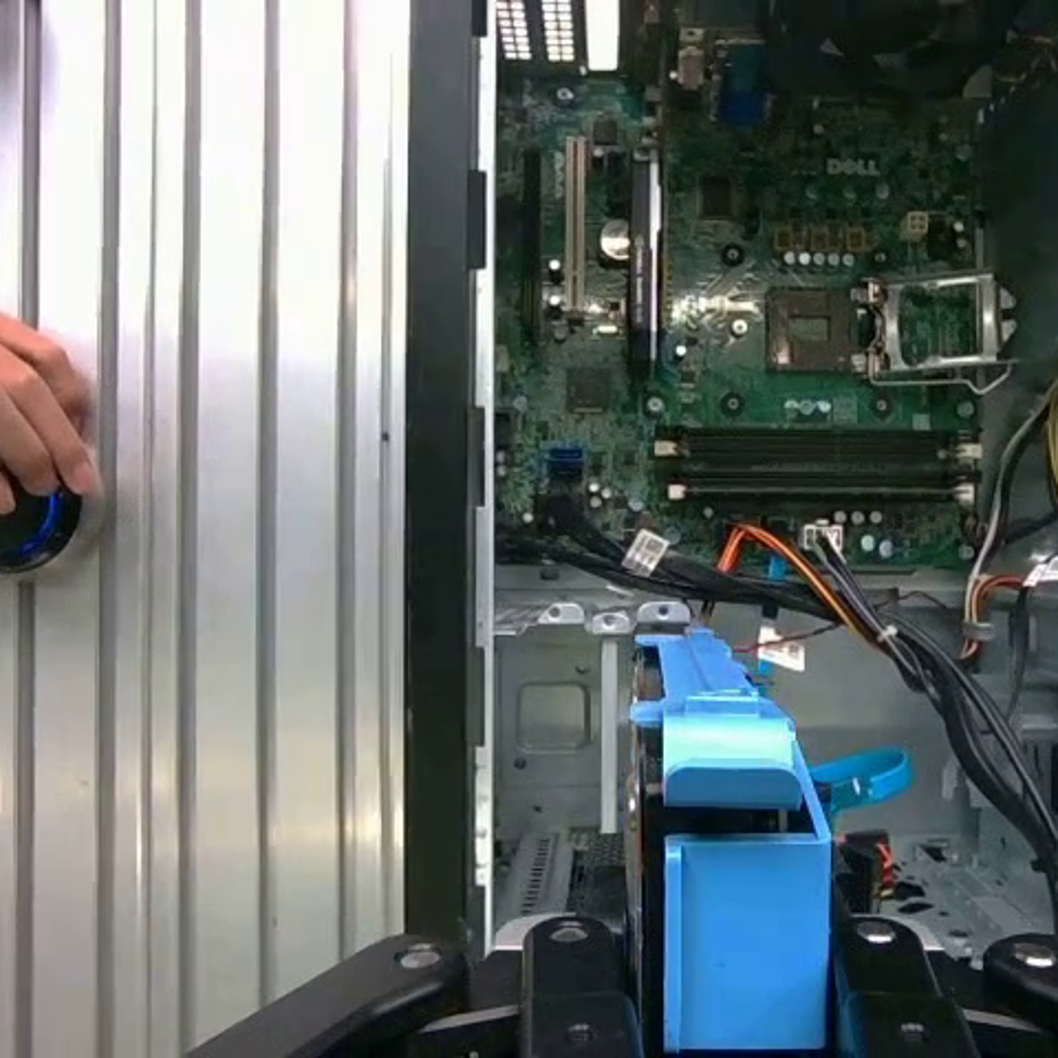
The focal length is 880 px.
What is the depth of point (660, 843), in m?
0.11
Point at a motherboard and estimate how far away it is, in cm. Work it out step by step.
Position in the image: (746, 303)
Opposite edges: (726, 531), (760, 50)
Size in the image = √((760 − 726)² + (531 − 50)²) = 482 px
Real size ≈ 22.3 cm
Depth = focal length × real size ÷ size in the image = 880 × 22.3 ÷ 482 = 40.7 cm
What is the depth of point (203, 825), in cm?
43.7
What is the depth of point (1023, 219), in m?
0.41
